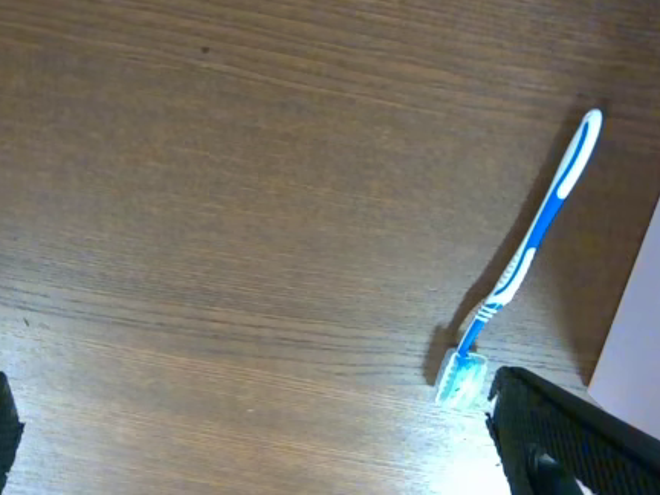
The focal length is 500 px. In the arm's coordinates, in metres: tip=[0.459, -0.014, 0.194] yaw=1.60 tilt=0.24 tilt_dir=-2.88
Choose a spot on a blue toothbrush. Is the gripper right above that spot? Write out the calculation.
Blue toothbrush: at (527, 257)
Where the gripper would land: (278, 203)
Offset right in the image ≈ 0.144 m
Offset up in the image ≈ -0.026 m
Image right, in the arm's axes = (cos(yaw), sin(yaw)) = (cos(1.60), sin(1.60)) = (-0.029, 1.000)
Image up, in the arm's axes = (-sin(yaw), cos(yaw)) = (-1.000, -0.029)
Move = offset right · image right + offset up · image up = 0.144 · (-0.029, 1.000) + (-0.026) · (-1.000, -0.029) = (0.022, 0.145) m
New position = tip + move = (0.459, -0.014) + (0.022, 0.145) = (0.481, 0.131) m
Distance to move = √(0.022² + 0.145²) = 0.147 m
Lined up (within 0.02 m)? 0.147 ≥ 0.02, so no
